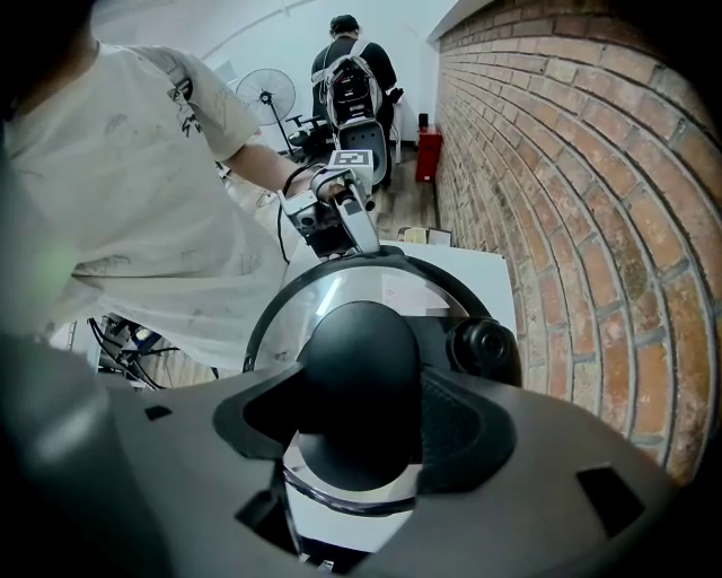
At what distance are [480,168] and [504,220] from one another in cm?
33.9

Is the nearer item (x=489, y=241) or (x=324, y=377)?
(x=324, y=377)

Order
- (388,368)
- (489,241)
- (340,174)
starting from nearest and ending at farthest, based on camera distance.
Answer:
(388,368)
(340,174)
(489,241)

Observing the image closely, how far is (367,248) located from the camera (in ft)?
0.617

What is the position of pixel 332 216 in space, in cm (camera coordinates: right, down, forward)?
(-4.1, -9.7, 23.5)

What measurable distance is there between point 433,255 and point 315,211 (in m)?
0.311

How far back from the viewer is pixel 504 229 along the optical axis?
0.416m

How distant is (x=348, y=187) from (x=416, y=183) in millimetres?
1866

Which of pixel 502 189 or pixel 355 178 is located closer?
pixel 355 178

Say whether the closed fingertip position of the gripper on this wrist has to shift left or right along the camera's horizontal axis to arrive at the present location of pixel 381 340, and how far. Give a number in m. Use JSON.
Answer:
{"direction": "right", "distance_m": 0.019}

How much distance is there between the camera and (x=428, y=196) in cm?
155.4

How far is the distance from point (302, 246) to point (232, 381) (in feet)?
1.486

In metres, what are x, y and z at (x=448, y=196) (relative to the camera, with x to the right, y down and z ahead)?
(0.611, -0.607, 1.047)

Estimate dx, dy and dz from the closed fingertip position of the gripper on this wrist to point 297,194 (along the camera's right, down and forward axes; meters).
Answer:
(-0.084, -0.180, 0.113)

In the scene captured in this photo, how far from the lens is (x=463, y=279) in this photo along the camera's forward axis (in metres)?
0.377

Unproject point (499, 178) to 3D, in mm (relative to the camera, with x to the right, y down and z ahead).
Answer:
(464, -353, 428)

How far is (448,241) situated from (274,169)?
802 millimetres

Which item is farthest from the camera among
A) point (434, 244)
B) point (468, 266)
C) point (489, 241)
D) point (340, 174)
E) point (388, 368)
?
point (434, 244)

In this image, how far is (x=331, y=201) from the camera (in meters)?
0.212

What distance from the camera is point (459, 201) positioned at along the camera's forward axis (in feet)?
2.726

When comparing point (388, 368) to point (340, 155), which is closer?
point (388, 368)

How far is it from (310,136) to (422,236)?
216.2 centimetres

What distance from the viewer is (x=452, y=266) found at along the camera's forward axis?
39.2 centimetres

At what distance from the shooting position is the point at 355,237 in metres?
0.190

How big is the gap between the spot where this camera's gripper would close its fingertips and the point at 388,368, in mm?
28

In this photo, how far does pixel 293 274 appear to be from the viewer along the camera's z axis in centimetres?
43.6
